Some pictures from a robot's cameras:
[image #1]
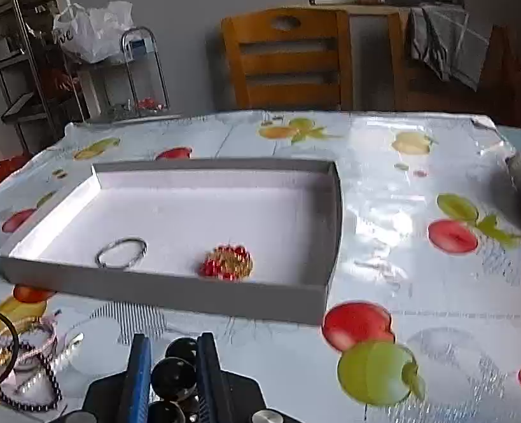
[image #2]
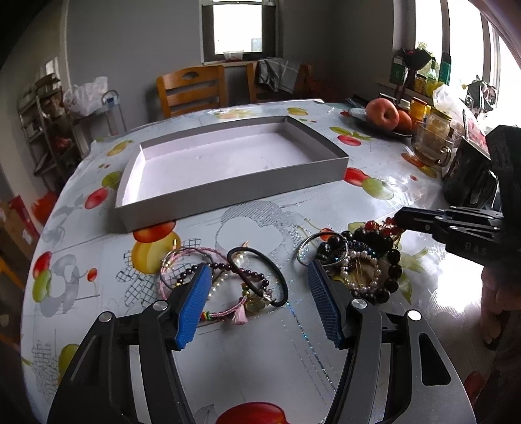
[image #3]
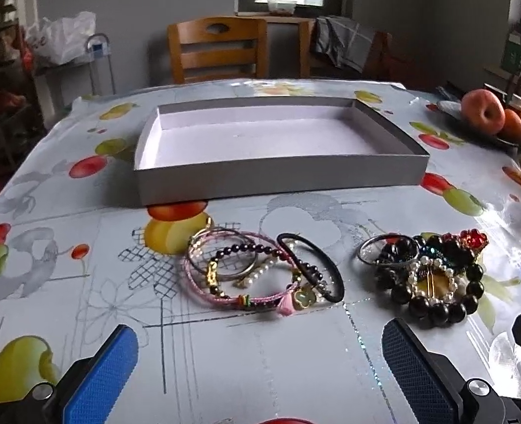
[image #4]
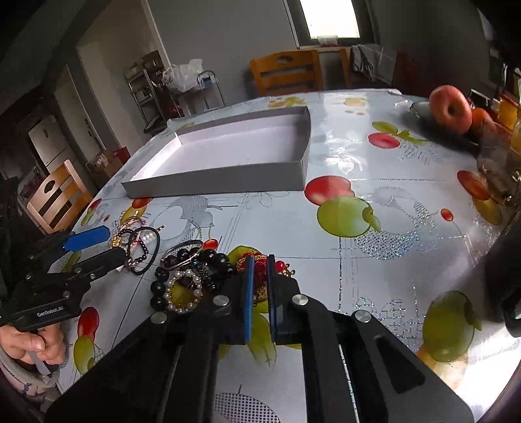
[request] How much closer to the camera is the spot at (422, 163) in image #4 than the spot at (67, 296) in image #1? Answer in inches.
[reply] 4.5 in
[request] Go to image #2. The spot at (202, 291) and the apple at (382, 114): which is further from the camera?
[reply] The apple at (382, 114)
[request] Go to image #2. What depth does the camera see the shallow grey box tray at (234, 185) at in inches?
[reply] 8.0 in
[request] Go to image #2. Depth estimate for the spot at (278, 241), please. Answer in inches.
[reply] 7.5 in
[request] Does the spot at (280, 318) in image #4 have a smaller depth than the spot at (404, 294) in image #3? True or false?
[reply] True
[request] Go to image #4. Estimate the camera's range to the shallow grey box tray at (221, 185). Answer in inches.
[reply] 8.9 in
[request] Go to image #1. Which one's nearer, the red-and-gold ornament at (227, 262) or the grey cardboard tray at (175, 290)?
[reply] The grey cardboard tray
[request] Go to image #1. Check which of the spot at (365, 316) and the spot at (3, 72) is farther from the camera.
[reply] The spot at (3, 72)
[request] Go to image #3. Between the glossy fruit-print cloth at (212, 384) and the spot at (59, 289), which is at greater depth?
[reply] The spot at (59, 289)
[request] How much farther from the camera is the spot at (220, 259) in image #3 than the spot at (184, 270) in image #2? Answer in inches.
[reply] 1.8 in
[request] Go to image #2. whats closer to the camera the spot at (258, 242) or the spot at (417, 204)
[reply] The spot at (258, 242)
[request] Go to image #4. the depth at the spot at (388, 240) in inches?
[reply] 5.5 in
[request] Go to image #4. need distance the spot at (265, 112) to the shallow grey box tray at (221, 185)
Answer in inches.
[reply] 7.5 in
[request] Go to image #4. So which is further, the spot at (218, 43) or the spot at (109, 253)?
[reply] The spot at (218, 43)
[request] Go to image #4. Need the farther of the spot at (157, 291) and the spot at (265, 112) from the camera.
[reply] The spot at (265, 112)
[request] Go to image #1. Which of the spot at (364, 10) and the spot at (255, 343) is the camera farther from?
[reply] The spot at (364, 10)
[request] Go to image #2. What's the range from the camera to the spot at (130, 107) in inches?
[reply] 36.1 in
